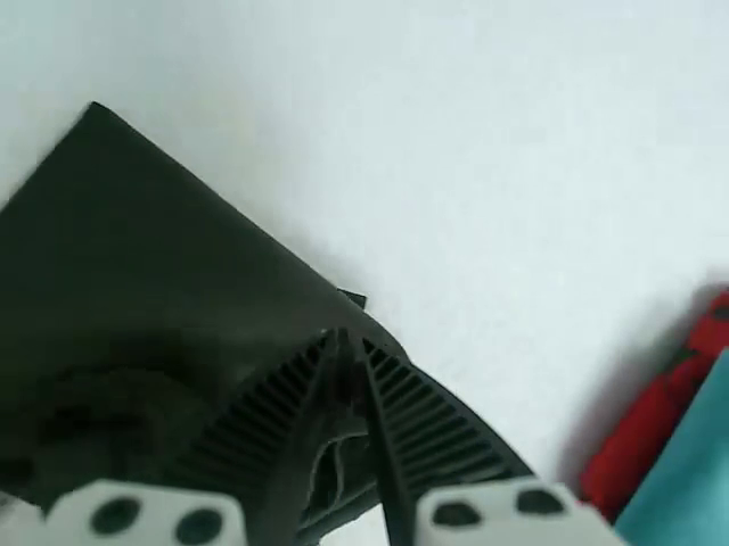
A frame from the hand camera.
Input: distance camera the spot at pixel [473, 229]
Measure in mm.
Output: 214 mm, roughly.
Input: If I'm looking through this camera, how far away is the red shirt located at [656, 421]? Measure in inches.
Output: Approximately 8.0 in.
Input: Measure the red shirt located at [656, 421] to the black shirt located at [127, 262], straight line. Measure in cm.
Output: Around 21.3 cm.
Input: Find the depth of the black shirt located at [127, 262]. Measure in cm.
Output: Approximately 19.1 cm.
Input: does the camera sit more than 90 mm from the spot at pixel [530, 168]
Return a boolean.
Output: true
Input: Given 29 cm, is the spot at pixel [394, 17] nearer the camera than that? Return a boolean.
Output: true
